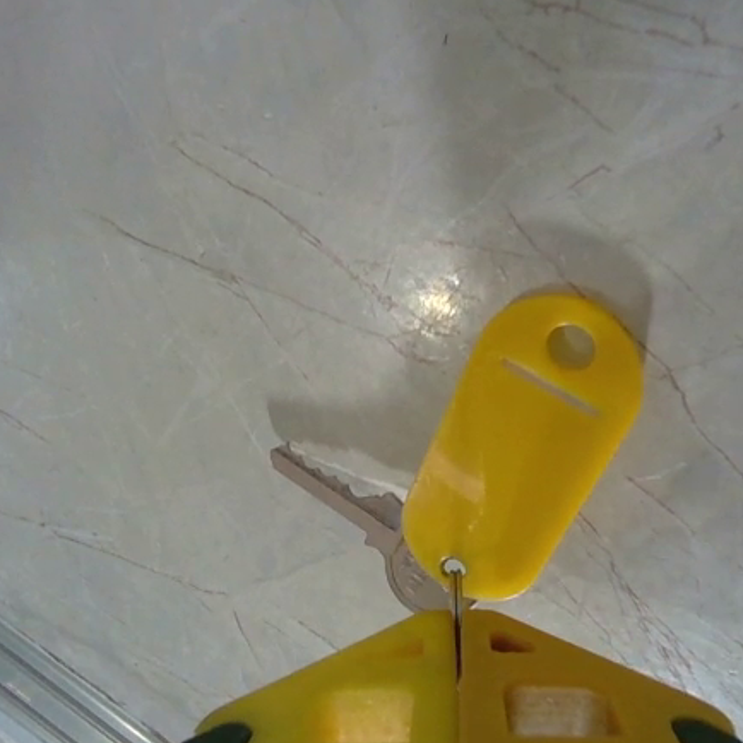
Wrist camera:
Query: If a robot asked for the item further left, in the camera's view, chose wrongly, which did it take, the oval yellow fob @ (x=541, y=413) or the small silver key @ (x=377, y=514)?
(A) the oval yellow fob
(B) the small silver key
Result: (A) the oval yellow fob
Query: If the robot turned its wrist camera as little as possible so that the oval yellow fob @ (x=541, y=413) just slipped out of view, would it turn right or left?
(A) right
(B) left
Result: (B) left
